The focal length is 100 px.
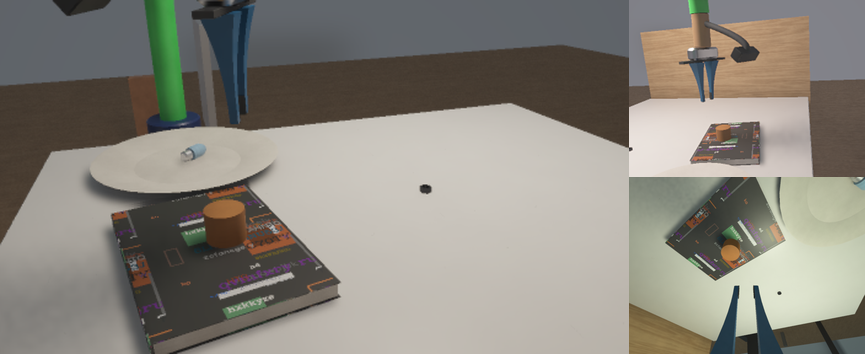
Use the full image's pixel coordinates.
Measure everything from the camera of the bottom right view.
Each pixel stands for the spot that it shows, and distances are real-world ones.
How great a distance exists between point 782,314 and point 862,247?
0.391 metres

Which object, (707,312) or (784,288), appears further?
(707,312)

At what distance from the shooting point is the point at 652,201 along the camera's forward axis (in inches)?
7.36

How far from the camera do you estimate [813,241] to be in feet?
0.762

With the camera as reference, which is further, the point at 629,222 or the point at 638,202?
the point at 629,222

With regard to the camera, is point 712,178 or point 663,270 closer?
point 712,178

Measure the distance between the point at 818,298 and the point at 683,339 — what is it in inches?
28.32

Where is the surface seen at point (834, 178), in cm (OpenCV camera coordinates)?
(15.1, -15.1, 17.1)

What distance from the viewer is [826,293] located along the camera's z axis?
0.388m

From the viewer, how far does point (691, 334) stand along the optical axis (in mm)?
602

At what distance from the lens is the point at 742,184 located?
0.164 m

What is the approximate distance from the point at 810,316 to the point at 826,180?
0.563m

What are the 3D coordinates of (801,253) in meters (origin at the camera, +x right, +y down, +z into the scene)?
(0.149, -0.032, 0.270)

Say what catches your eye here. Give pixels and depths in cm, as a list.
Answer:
- cylinder [730,249]: 20.2 cm
- book [725,221]: 19.9 cm
- plug [859,182]: 16.5 cm
- nut [779,292]: 36.5 cm

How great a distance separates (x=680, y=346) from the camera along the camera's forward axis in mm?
523

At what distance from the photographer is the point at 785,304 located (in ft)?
1.411

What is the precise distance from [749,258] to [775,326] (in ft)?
1.719

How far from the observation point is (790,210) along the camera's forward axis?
19.2cm
